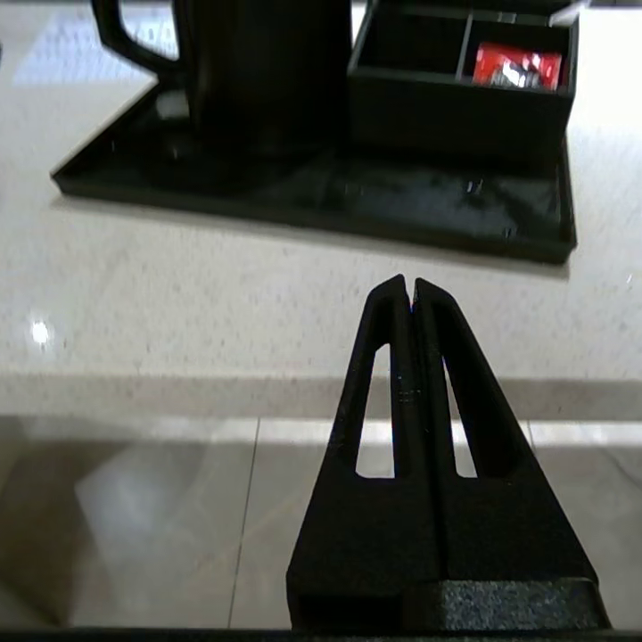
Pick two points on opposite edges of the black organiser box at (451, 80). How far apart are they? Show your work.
Actual size ≈ 16.2 cm
Edge pixels: (348, 77), (576, 85)
Apparent size = sqrt((576 - 348)^2 + (85 - 77)^2) = 228 px
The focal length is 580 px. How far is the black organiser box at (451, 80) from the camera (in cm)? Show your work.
Depth = focal length * actual size / apparent size = 580 * 16.2 / 228 = 41.2 cm
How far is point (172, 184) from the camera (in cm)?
43.1
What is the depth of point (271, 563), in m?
1.158
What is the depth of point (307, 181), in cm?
43.2
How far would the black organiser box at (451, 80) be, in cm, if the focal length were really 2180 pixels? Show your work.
Depth = focal length * actual size / apparent size = 2180 * 16.2 / 228 = 154.9 cm
